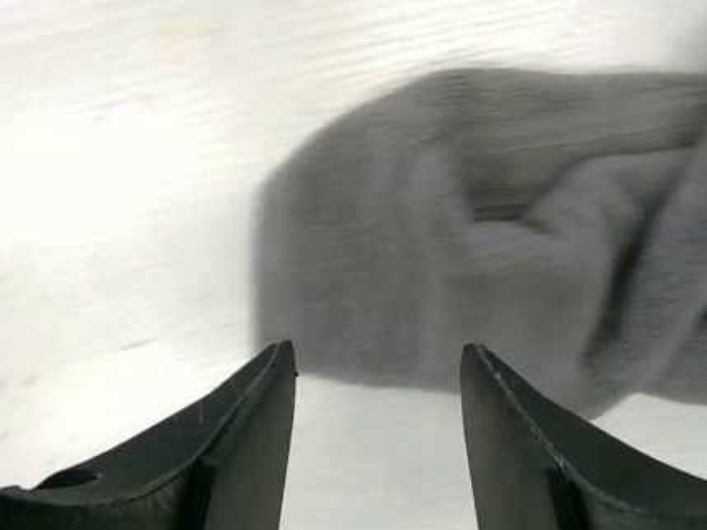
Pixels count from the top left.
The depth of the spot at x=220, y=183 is 23 cm.
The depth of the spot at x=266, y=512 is 12 cm.
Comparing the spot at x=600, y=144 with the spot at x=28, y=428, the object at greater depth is the spot at x=28, y=428.
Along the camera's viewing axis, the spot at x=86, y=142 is 23 cm out.
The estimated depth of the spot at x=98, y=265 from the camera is 24 cm.
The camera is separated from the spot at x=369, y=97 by 21 cm.
